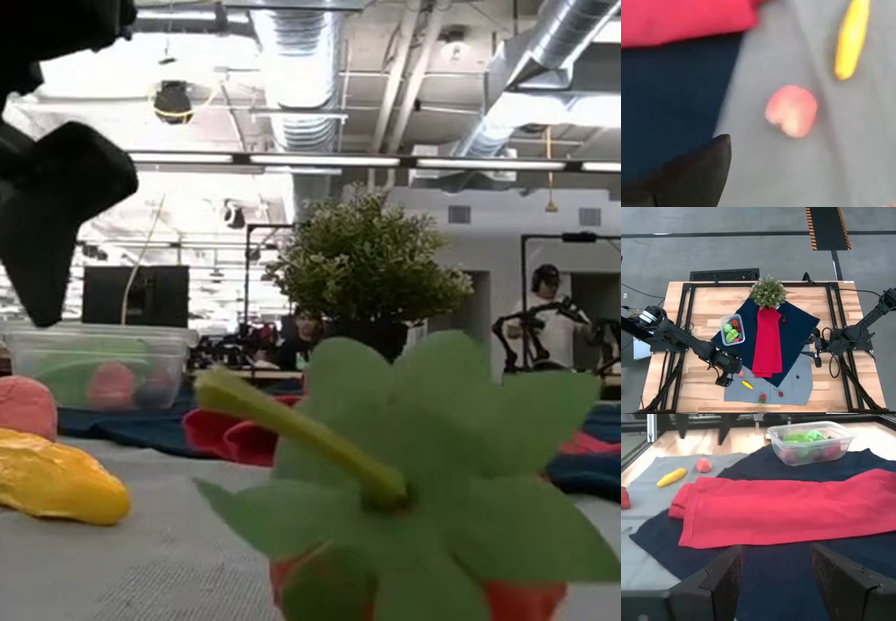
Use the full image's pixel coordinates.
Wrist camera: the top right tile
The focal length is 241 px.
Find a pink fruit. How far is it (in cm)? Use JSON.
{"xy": [791, 110], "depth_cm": 14.9}
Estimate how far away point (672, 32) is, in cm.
15.8
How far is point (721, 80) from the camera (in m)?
0.165
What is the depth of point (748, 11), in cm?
15.8
